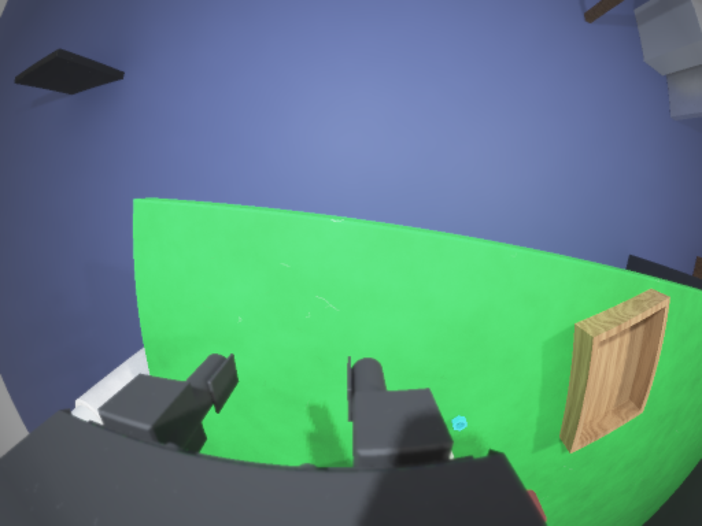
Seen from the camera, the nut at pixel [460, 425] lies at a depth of 237 mm.
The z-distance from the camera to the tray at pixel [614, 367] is 215 mm.
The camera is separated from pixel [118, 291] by 1106 mm.
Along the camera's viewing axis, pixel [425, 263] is 208 mm out.
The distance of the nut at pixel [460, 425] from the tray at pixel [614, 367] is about 188 mm.
